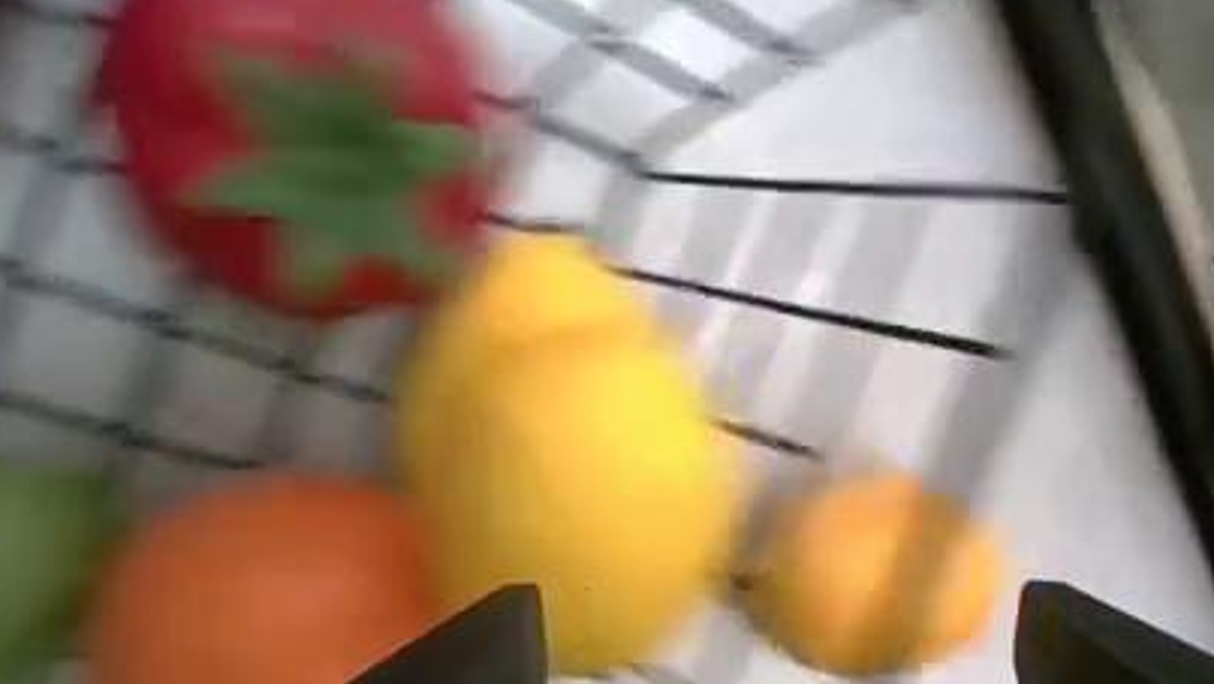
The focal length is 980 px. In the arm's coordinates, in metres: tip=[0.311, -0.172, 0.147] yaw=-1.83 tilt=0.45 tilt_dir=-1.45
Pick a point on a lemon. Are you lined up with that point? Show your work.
Lemon: pixel (570, 465)
Where the gripper would land: (587, 495)
Gap right in the image ≈ -0.003 m
Gap up in the image ≈ 0.006 m
Image right, in the arm's axes = (cos(yaw), sin(yaw)) = (cos(-1.83), sin(-1.83)) = (-0.256, -0.967)
Image up, in the arm's axes = (-sin(yaw), cos(yaw)) = (0.967, -0.256)
Move = gap right × image right + gap up × image up = -0.003 × (-0.256, -0.967) + 0.006 × (0.967, -0.256) = (0.007, 0.001) m
Goal = tip + move = (0.311, -0.172) + (0.007, 0.001) = (0.318, -0.171) m
Distance to move = √(0.007² + 0.001²) = 0.007 m
Lined up (within 0.02 m)? 0.007 < 0.02, so yes
